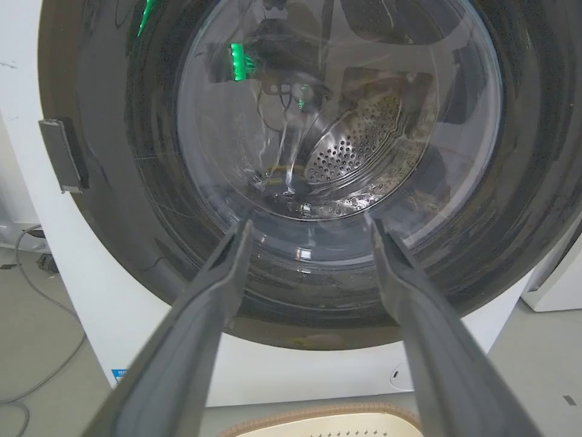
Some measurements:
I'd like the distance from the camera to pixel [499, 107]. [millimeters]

268 millimeters or so.

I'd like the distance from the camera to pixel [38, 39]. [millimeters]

214 millimeters or so.

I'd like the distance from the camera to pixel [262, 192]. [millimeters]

351 millimeters or so.

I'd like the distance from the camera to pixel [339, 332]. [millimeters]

362 millimeters or so.

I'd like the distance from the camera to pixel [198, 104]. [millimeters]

282 millimeters or so.

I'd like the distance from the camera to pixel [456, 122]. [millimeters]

302 millimeters or so.

